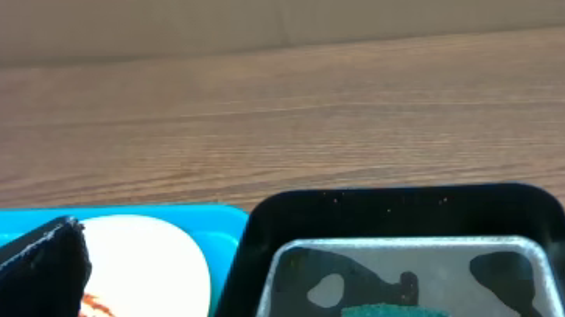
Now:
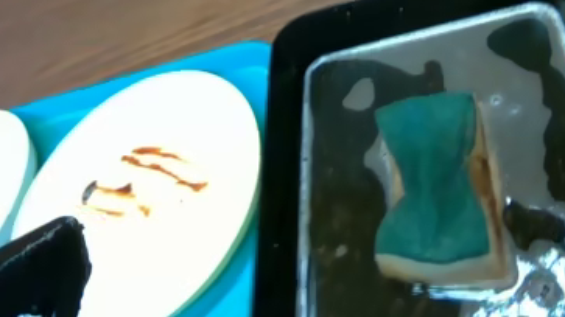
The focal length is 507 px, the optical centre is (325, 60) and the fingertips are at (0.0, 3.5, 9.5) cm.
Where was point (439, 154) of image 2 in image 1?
out of view
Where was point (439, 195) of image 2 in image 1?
out of view
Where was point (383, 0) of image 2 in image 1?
[373, 197]
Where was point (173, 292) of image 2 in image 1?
out of view
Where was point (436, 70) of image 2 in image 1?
[412, 284]
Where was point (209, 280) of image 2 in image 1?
out of view
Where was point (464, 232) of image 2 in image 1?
out of view
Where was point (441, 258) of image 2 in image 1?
out of view
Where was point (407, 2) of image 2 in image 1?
[395, 205]
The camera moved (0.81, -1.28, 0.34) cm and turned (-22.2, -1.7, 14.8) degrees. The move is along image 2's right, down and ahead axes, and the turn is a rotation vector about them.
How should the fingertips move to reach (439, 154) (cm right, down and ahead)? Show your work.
Match in image 1: out of view, so can't triangulate
Estimated depth ≈ 25.4 cm
Right of the camera = (x - centre x) · depth / focal length = (439 - 325) · 25.4 / 507 = 5.7 cm
Down from the camera = (y - centre y) · depth / focal length = (154 - 60) · 25.4 / 507 = 4.7 cm
From the fingertips = (right, down, depth) - fingertips = (5.7, 4.7, 25.4) - (0.0, 3.5, 9.5) = (5.7, 1.2, 15.9) cm
Is that point where the fingertips would close? no
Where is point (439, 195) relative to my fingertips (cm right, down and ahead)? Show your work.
Match in image 1: out of view, so can't triangulate
Estimated depth ≈ 24.2 cm
Right of the camera = (x - centre x) · depth / focal length = (439 - 325) · 24.2 / 507 = 5.4 cm
Down from the camera = (y - centre y) · depth / focal length = (195 - 60) · 24.2 / 507 = 6.4 cm
From the fingertips = (right, down, depth) - fingertips = (5.4, 6.4, 24.2) - (0.0, 3.5, 9.5) = (5.4, 2.9, 14.7) cm
Is that point where the fingertips would close? no
